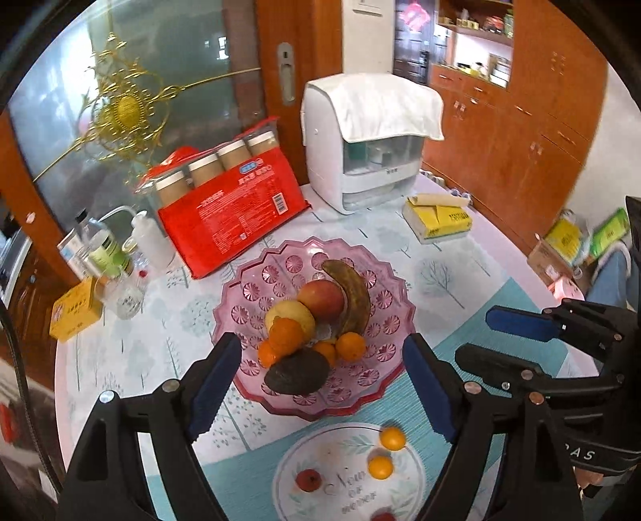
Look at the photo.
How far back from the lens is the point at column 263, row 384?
28.1 cm.
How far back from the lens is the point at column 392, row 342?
30.9 cm.
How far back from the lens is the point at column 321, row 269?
40.5 cm.
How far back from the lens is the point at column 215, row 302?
41.0 cm.
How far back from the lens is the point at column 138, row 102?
30.3 cm.
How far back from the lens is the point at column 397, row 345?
29.7 cm.
